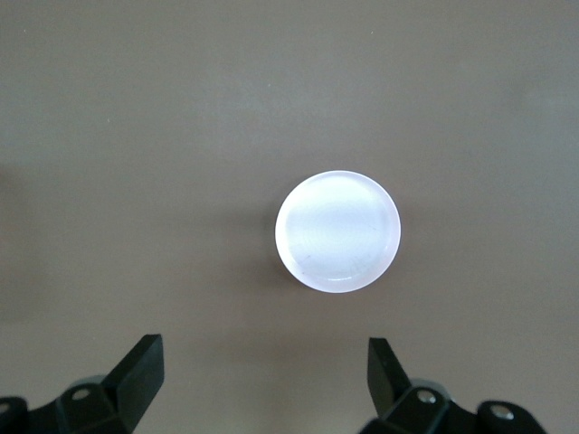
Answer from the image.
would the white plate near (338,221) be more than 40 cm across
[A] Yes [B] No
[B] No

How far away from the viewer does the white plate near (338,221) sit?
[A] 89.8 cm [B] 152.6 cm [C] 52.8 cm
[C] 52.8 cm

